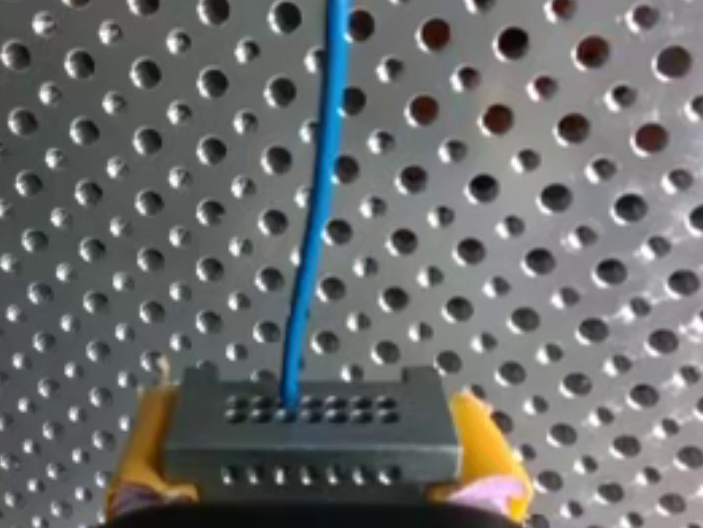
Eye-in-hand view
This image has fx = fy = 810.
distance from camera to the point at (60, 381)? (in inches) Digits only.

11.4

Camera distance of the point at (701, 98)? (in inches) Digits only.

8.7

How far into the scene is the point at (141, 294), counting from the camera? (in inches) Digits only.

10.6

Does the point at (607, 408) fall at a range of less than 5 inches from the camera? (Y/N)

N

the depth at the point at (596, 109)? (in inches) Digits only.

8.8

Find the depth of the point at (553, 292). (in inches) Digits only.

9.8

At what distance from the camera does the point at (383, 106) appear? (in inches) Digits only.

9.0

